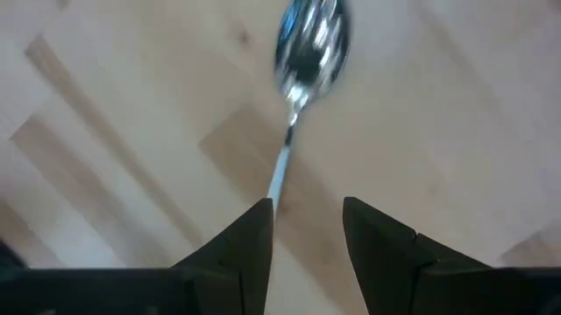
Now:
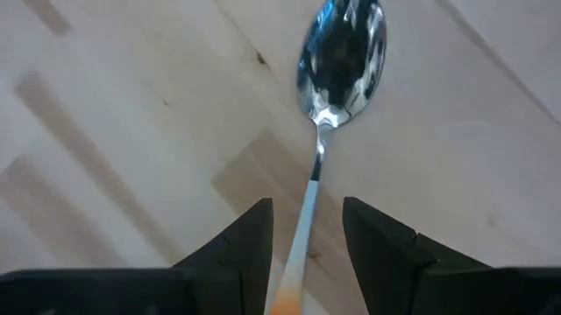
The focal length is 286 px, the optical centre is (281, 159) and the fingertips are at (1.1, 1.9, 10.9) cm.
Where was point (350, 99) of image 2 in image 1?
[318, 79]
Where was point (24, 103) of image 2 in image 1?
[34, 66]
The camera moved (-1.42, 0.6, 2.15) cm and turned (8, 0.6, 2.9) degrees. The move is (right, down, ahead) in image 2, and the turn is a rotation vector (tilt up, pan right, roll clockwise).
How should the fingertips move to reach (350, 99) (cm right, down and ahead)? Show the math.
In image 1: (318, 79)
Lens distortion: small
Corrected for the turn = (318, 79) rotated by (-8, -0.6, -2.9) degrees = (311, 119)
Parallax in x = 311 - 350 = -39 px
Pixels from centre = 311 - 281 = 30 px
Depth = (focal length × move right - pixels from centre × move ahead) / parallax = (286 × (-1.42) - 30 × 2.15) / (-39) = (-406.12 - 64.5) / (-39) = -470.62 / (-39) = 12.1 cm
Right of the camera = (x - centre x) × depth / focal length = (350 - 281) × 12.1 / 286 = 2.9 cm
Down from the camera = (y - centre y) × depth / focal length = (99 - 159) × 12.1 / 286 = -2.5 cm
From the fingertips = (right, down, depth) - fingertips = (2.9, -2.5, 12.1) - (1.1, 1.9, 10.9) = (1.8, -4.4, 1.2) cm
Would closing now pinch that exact spot? no
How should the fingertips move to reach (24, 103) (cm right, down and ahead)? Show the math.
In image 1: (34, 66)
Lens distortion: small
Corrected for the turn = (34, 66) rotated by (-8, -0.6, -2.9) degrees = (33, 120)
Parallax in y = 120 - 103 = 17 px
Pixels from centre = 120 - 159 = -39 px
Depth = (focal length × move down - pixels from centre × move ahead) / parallax = (286 × 0.6 - (-39) × 2.15) / 17 = (171.6 - (-83.85)) / 17 = 255.45 / 17 = 15.0 cm
Right of the camera = (x - centre x) × depth / focal length = (24 - 281) × 15.0 / 286 = -13.5 cm
Down from the camera = (y - centre y) × depth / focal length = (103 - 159) × 15.0 / 286 = -2.9 cm
From the fingertips = (right, down, depth) - fingertips = (-13.5, -2.9, 15.0) - (1.1, 1.9, 10.9) = (-14.6, -4.8, 4.1) cm
Would closing now pinch that exact spot? no
